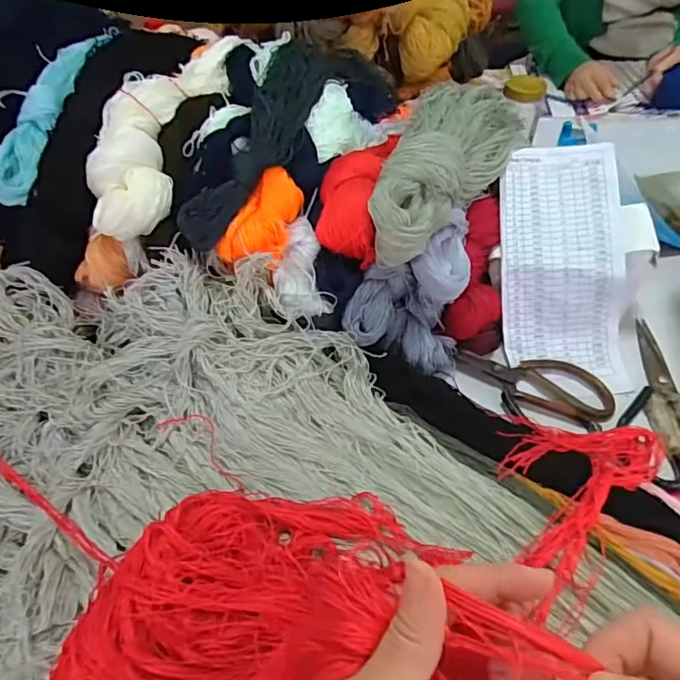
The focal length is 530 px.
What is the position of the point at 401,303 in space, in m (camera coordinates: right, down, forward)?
(0.064, -0.038, 0.556)

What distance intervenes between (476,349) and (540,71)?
0.858 metres

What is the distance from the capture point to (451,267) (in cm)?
52.4

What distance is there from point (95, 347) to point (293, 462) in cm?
21.8

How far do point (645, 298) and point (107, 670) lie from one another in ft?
2.229

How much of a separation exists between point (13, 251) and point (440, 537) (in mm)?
468

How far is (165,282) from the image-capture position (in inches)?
19.23

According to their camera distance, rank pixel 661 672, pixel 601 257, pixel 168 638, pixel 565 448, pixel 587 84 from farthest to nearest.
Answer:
pixel 587 84, pixel 601 257, pixel 565 448, pixel 168 638, pixel 661 672

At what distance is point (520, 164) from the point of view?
596mm

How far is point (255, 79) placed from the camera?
0.556 m

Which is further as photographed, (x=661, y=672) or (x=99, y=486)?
(x=99, y=486)

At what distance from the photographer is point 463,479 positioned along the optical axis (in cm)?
42.9

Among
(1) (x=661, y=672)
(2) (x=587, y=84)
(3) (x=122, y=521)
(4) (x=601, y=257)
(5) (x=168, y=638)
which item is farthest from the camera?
(2) (x=587, y=84)

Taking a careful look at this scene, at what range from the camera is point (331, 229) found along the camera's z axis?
49.7 cm

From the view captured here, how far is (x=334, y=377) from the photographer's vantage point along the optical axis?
0.483 meters

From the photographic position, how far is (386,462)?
0.439 m

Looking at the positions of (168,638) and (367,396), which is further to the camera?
(367,396)

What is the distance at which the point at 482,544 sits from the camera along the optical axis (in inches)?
15.68

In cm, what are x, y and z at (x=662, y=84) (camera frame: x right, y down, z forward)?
(58.9, -46.7, 97.0)

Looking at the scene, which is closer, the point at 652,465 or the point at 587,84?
the point at 652,465

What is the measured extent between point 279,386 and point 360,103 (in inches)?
13.92

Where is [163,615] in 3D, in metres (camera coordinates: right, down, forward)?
(-0.115, 0.180, 0.347)

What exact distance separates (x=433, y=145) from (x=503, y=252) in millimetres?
154
